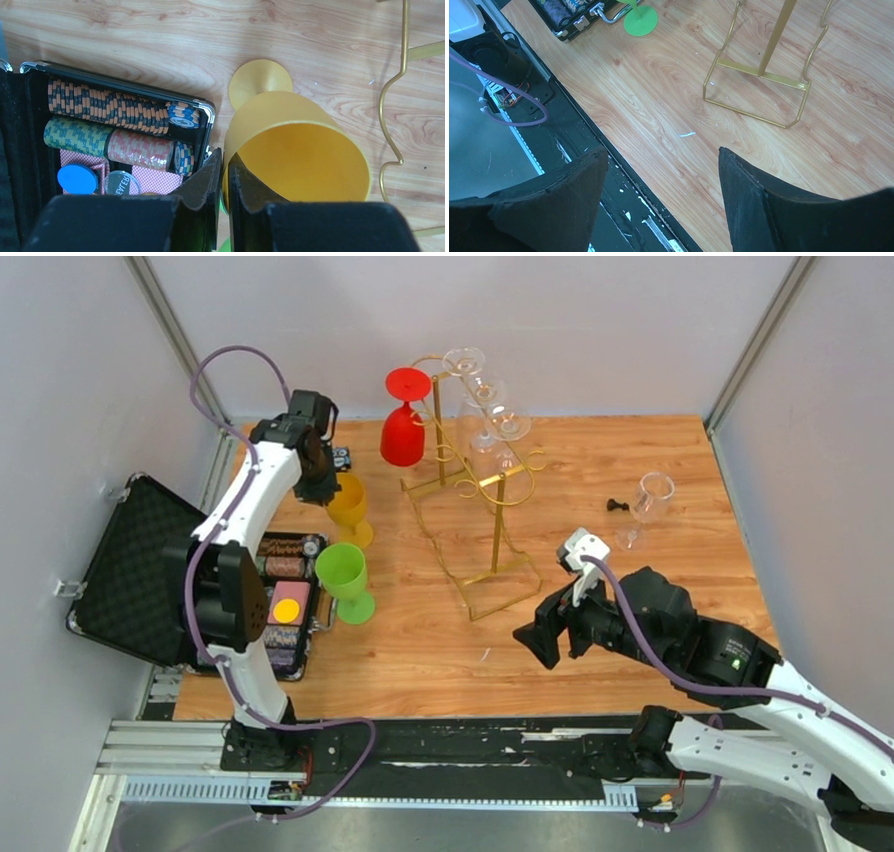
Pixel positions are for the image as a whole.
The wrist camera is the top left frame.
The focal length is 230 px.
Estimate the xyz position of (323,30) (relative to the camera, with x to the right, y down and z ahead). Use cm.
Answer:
(10.5, -10.5, 24.2)

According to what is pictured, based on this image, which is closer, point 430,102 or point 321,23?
point 321,23

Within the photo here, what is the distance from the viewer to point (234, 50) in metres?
0.253

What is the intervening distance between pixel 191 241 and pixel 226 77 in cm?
22.8

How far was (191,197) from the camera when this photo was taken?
0.245 feet

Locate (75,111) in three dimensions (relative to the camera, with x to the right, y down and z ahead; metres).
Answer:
(-0.163, -0.018, 0.242)

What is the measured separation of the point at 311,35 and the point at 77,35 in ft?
0.847

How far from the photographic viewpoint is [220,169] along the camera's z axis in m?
0.119

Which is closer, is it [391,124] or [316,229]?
[316,229]

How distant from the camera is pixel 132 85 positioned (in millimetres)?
238

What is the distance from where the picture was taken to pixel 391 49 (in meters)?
0.247

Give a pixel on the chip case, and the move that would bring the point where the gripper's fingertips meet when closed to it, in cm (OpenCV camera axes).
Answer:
[125, 86], offset (-10.4, -6.1, 8.7)

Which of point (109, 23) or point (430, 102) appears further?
point (430, 102)

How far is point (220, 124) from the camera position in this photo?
28.8cm

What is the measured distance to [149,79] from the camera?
0.268 metres

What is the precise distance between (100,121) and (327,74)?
0.262 meters

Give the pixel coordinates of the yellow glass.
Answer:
(294,157)

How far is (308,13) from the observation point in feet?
0.772

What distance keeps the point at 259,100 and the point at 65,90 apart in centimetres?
21.3
